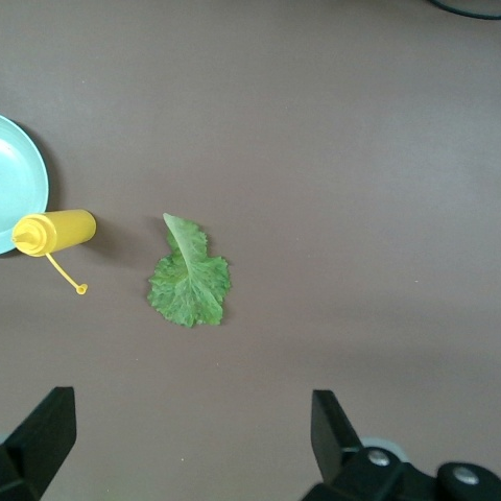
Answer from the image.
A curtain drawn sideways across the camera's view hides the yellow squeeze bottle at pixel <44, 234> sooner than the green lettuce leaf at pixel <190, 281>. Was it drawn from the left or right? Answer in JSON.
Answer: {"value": "left"}
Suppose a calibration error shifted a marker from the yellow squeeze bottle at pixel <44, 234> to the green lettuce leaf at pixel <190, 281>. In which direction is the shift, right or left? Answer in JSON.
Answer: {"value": "right"}
